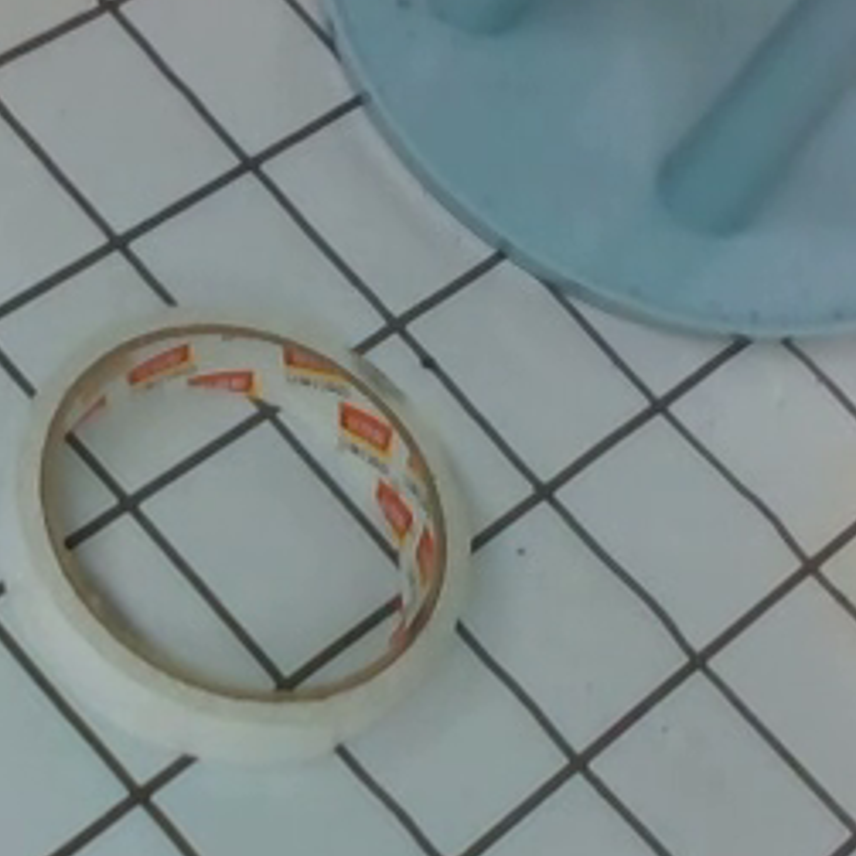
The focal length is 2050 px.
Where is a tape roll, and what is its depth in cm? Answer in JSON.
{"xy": [185, 352], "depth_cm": 42.0}
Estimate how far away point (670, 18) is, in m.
0.500
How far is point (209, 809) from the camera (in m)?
0.390
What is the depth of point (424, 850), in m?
0.401
